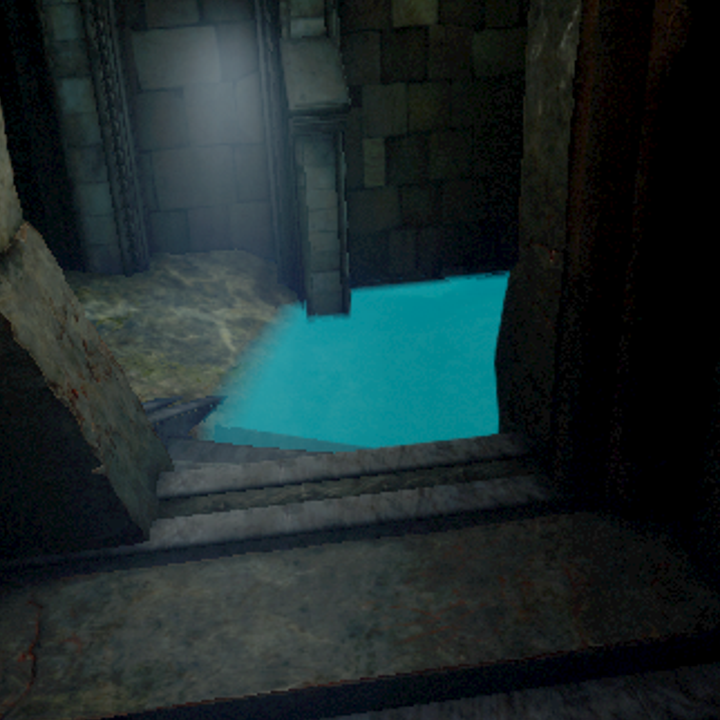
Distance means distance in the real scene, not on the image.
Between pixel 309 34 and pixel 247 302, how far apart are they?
3443 millimetres

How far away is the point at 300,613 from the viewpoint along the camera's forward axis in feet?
8.18

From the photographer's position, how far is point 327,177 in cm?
850

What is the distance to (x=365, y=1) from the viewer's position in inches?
336

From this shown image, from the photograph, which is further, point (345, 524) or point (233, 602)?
point (345, 524)

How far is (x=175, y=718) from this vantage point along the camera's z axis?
220cm

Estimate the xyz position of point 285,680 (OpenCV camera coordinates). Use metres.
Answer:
(-0.24, 0.95, 2.26)

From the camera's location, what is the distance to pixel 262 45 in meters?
8.38

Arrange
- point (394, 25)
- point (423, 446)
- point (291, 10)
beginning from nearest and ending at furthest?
point (423, 446) → point (291, 10) → point (394, 25)

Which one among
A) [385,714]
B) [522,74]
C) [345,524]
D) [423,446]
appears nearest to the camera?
[385,714]

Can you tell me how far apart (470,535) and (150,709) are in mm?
1269

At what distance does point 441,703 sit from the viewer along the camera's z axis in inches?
87.2

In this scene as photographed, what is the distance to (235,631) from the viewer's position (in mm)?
2427

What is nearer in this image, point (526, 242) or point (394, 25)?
point (526, 242)

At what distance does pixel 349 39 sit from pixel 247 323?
12.5ft

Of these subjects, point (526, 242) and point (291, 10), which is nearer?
point (526, 242)

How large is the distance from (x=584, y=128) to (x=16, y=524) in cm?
251

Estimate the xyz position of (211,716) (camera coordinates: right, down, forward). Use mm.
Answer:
(-452, 1046, 2223)

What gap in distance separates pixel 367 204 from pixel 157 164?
2.91m

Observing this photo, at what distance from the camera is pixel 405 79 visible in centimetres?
905

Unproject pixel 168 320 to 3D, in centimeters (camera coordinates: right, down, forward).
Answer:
(-231, -50, 844)

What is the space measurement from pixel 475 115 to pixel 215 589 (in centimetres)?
823

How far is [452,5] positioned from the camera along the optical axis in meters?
8.75
